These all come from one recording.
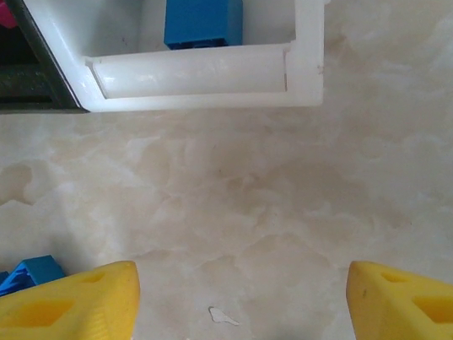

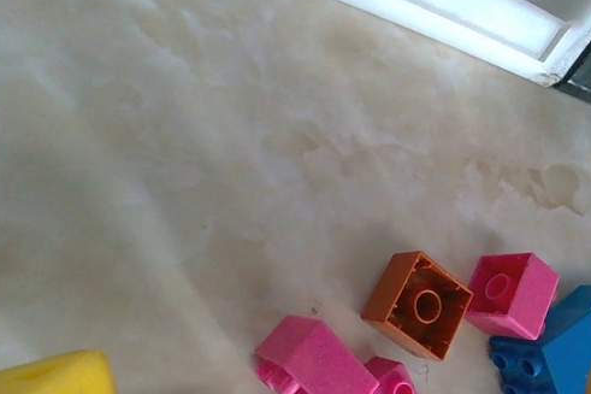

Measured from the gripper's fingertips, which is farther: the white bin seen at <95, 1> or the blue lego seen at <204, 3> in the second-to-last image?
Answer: the white bin
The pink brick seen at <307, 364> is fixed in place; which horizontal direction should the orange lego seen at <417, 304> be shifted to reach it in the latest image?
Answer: left
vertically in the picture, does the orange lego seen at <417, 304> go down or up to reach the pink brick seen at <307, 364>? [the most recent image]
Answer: down
